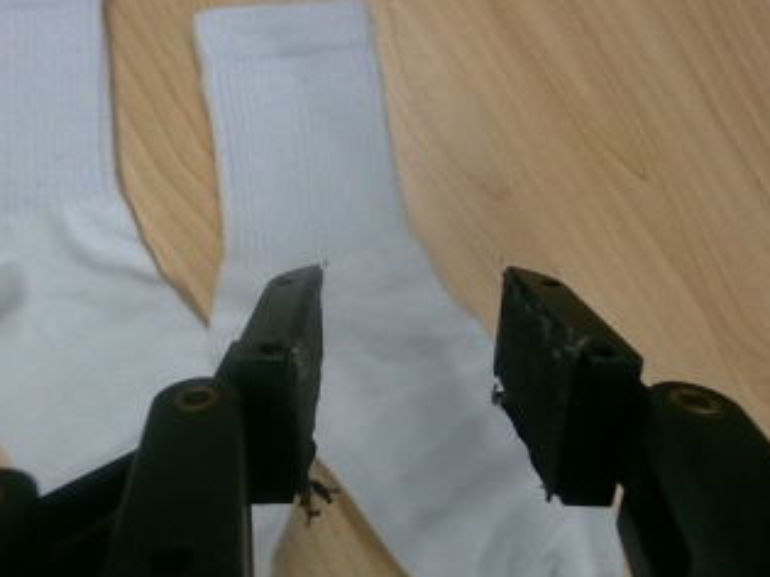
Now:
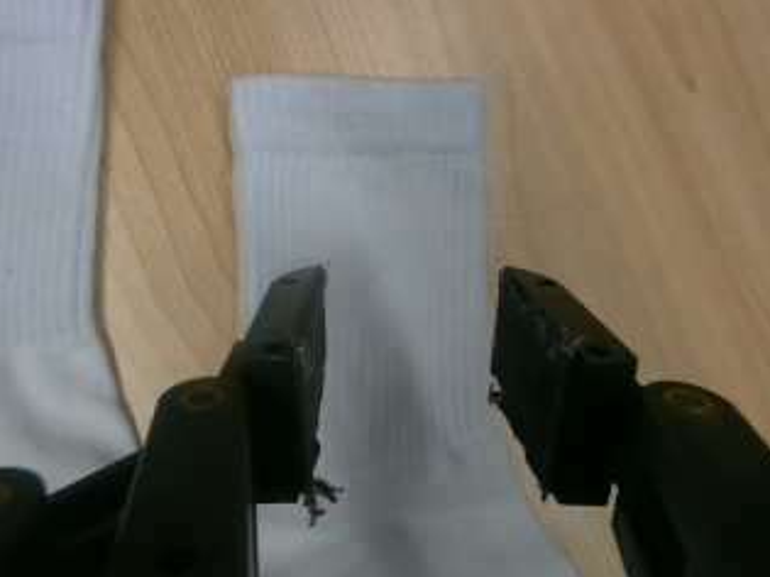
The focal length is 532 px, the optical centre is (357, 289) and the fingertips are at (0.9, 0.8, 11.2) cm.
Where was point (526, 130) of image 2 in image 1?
[405, 32]
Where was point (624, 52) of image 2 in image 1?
out of view
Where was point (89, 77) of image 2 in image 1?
[96, 25]
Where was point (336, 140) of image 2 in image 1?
[269, 48]
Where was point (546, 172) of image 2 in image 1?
[423, 58]
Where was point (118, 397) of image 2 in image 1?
[141, 238]
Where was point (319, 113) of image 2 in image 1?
[255, 29]
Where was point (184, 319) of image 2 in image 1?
[180, 181]
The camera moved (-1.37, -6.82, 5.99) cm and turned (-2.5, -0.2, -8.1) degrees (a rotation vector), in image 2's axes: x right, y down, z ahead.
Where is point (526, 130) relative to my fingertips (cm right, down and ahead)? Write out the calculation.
Match in image 1: (405, 32)
Lens distortion: small
With the camera's turn undone = (405, 32) rotated by (2.5, 0.2, 8.1) degrees = (446, 12)
Shift in y = 12 - 130 = -118 px
Pixels from centre = 12 - 289 = -277 px
Depth = (focal length · move down - pixels from centre · move ahead) / shift = (532 · (-6.82) - (-277) · 5.99) / (-118) = (-3628.24 - (-1659.23)) / (-118) = -1969.01 / (-118) = 16.7 cm
Right of the camera = (x - centre x) · depth / focal length = (526 - 357) · 16.7 / 532 = 5.3 cm
Down from the camera = (y - centre y) · depth / focal length = (130 - 289) · 16.7 / 532 = -5.0 cm
From the fingertips = (right, down, depth) - fingertips = (5.3, -5.0, 16.7) - (0.9, 0.8, 11.2) = (4.4, -5.8, 5.5) cm
If I closed now, would that point be between the fingertips? no
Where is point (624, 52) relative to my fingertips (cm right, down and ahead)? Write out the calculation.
Match in image 1: out of view, so can't triangulate
Estimated depth ≈ 16.3 cm
Right of the camera = (x - centre x) · depth / focal length = (624 - 357) · 16.3 / 532 = 8.2 cm
Down from the camera = (y - centre y) · depth / focal length = (52 - 289) · 16.3 / 532 = -7.3 cm
From the fingertips = (right, down, depth) - fingertips = (8.2, -7.3, 16.3) - (0.9, 0.8, 11.2) = (7.3, -8.1, 5.1) cm
If I closed now, would that point be between the fingertips? no
